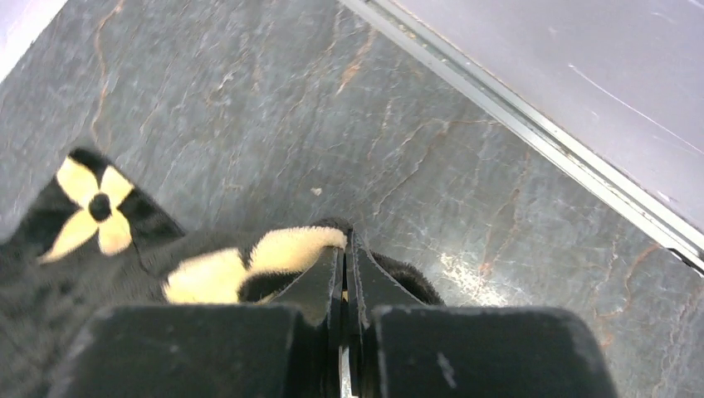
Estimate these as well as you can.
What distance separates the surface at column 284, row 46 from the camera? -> 34.9 centimeters
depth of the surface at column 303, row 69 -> 34.2 centimeters
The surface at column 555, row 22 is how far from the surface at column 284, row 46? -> 23.5 centimeters
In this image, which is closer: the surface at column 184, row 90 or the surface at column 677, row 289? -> the surface at column 677, row 289
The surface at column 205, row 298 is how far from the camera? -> 31.6 centimeters
